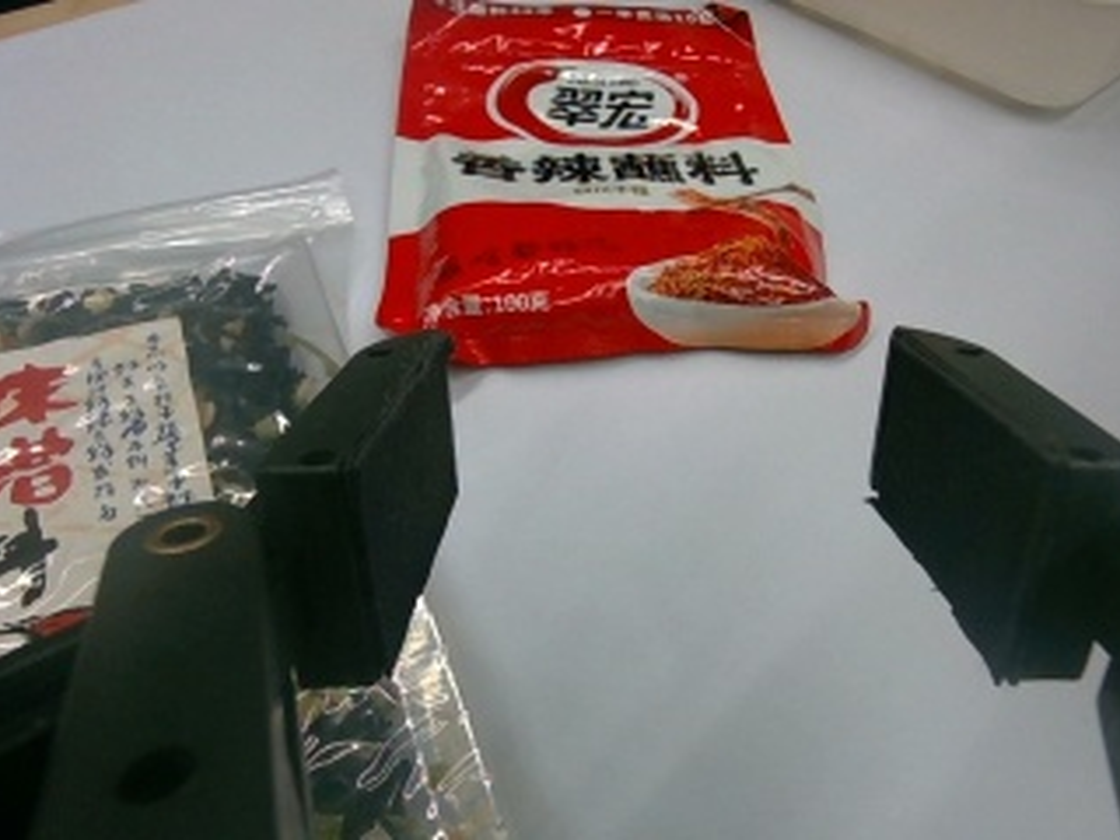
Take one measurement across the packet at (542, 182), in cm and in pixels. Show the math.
Physical size ≈ 15.3 cm
Edges: (393, 182), (803, 182)
Apparent size = 803 - 393 = 410 px
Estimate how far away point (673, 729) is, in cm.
16.4
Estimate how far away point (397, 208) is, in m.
0.268
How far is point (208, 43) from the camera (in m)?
0.338
